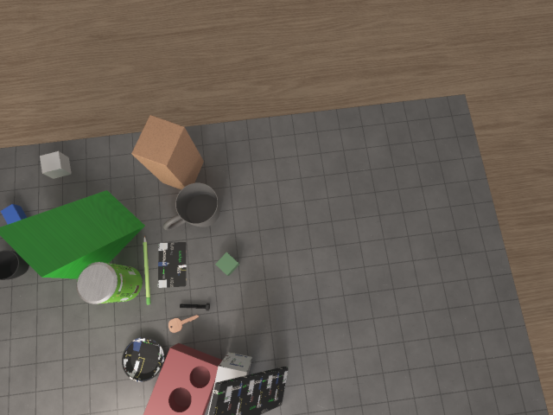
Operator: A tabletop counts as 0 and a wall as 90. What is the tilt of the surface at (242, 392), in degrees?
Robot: 64
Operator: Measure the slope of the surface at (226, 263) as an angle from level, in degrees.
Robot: 0
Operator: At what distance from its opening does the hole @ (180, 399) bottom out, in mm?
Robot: 31
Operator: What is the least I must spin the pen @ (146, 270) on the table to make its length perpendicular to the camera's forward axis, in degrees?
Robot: 82
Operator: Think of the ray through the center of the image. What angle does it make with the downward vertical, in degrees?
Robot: 12
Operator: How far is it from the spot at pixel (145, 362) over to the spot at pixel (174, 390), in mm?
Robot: 78
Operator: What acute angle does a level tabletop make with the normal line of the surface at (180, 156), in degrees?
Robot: 0
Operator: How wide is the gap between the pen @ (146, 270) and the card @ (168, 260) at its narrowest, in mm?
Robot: 15
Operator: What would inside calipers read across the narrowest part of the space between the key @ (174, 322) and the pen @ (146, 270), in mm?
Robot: 49
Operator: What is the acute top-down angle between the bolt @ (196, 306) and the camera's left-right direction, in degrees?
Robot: 2
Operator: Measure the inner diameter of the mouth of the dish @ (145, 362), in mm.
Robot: 72
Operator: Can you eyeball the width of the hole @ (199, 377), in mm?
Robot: 35
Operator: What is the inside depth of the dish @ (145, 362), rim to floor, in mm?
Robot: 11
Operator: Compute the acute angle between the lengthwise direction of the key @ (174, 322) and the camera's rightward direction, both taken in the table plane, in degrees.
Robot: 21
